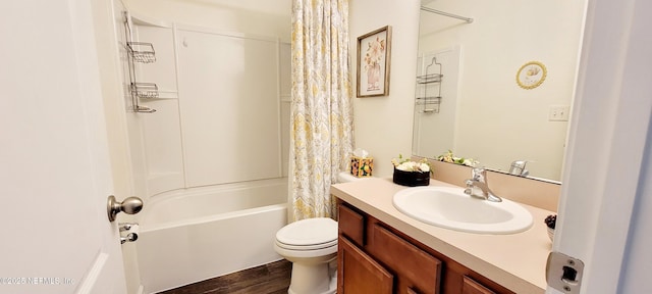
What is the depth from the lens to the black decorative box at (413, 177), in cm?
126.7
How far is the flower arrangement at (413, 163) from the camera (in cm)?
130.9
